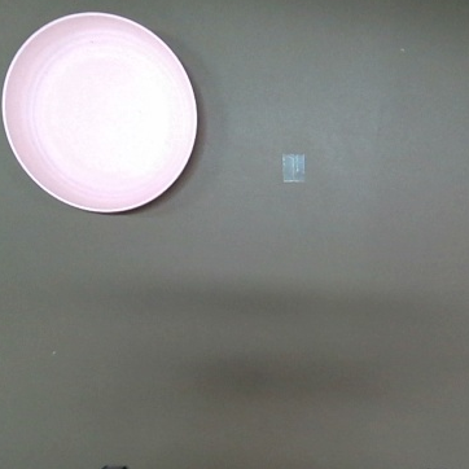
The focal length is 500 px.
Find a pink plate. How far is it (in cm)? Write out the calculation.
Location: (97, 96)
Opposite edges: (99, 13), (99, 211)
Size in the image = 211 - 13 = 198 px
True size: about 19.8 cm
Distance from the camera = focal length * true size / size in the image = 500 * 19.8 / 198 = 50.0 cm
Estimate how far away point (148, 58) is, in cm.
52.2
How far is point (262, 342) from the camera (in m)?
0.589
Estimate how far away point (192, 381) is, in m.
0.595
